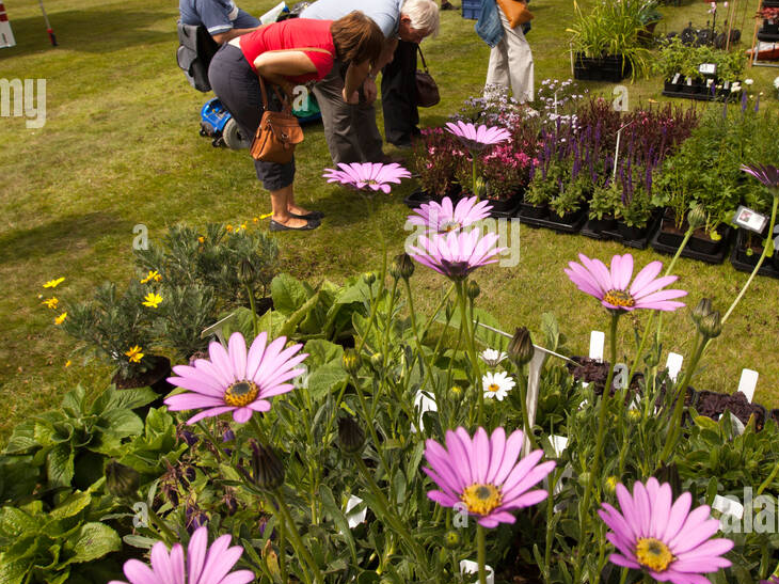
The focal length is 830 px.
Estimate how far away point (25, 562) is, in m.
2.513
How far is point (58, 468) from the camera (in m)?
2.736
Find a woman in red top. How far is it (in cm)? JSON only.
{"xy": [288, 70], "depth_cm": 414.4}
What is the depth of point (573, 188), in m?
4.598
